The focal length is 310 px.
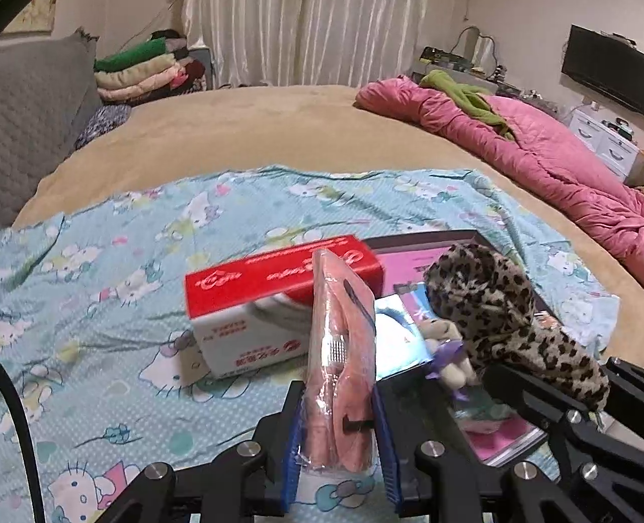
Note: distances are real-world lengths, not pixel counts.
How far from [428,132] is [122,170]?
962 millimetres

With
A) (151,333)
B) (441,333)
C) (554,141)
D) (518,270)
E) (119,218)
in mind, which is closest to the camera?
(518,270)

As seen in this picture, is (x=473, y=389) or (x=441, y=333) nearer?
(x=473, y=389)

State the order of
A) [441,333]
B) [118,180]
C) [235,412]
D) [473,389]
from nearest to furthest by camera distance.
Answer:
[473,389] < [235,412] < [441,333] < [118,180]

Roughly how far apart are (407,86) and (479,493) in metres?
1.28

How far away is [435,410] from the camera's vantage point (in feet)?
0.78

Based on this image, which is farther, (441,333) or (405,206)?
(405,206)

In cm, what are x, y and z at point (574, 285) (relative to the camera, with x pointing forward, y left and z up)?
(40.8, -43.8, -2.3)

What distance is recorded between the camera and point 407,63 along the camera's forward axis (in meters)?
2.69

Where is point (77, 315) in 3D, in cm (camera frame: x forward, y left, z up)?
(29.4, 30.8, -5.2)

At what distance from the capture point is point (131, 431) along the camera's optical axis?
20.7 centimetres

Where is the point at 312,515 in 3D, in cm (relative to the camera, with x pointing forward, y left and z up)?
(17.5, 1.1, -18.9)

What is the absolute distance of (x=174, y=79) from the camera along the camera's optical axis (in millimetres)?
1406

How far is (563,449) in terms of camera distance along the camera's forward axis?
0.07 metres

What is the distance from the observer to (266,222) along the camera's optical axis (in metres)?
0.47

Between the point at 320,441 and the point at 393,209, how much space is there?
0.49m

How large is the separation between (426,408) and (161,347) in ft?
0.91

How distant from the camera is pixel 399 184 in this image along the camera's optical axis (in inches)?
24.11

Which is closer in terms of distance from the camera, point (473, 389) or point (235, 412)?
point (473, 389)

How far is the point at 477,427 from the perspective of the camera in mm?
215

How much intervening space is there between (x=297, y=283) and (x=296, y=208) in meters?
0.28

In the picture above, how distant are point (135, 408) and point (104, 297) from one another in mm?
171

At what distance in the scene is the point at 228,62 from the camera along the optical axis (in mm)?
2177
